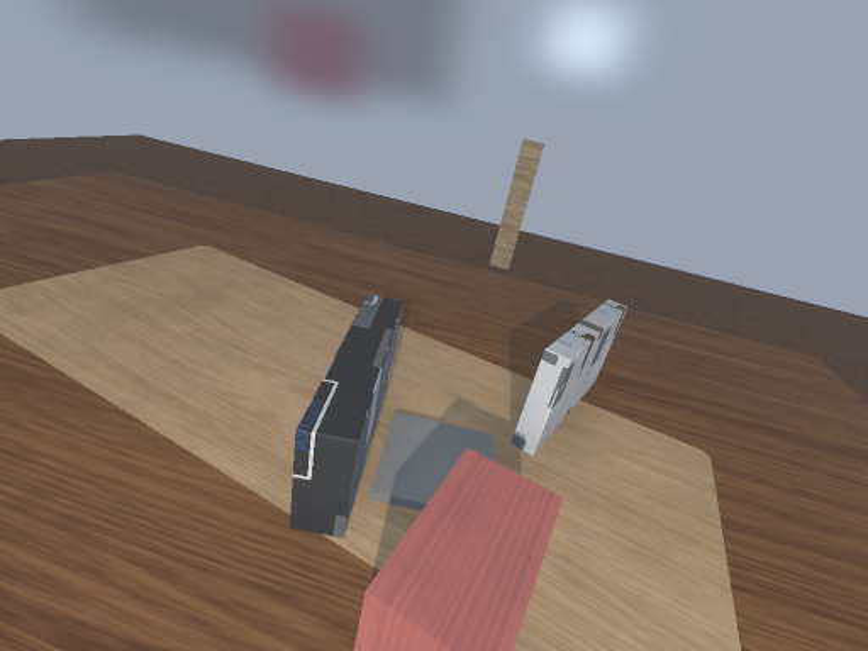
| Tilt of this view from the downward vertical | 63° |
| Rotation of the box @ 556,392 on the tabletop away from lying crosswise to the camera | 53° |
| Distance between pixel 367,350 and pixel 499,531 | 0.137 m |
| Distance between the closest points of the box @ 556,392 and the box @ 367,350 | 0.102 m |
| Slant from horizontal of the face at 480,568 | 0° |
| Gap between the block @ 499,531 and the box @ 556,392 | 0.096 m |
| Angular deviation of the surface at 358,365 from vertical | 90° |
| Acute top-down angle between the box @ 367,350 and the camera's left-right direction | 86° |
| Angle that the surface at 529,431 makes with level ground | 89° |
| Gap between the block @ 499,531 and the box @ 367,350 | 0.042 m |
